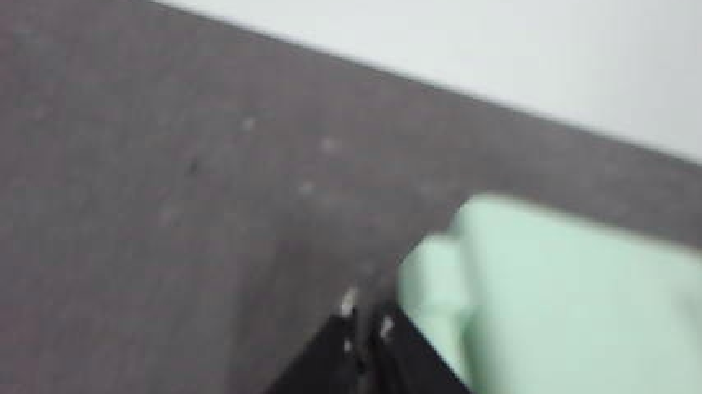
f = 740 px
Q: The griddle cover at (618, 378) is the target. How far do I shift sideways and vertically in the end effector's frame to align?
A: 9.7 cm to the right / 11.6 cm down
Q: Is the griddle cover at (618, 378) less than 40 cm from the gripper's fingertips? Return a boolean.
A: True
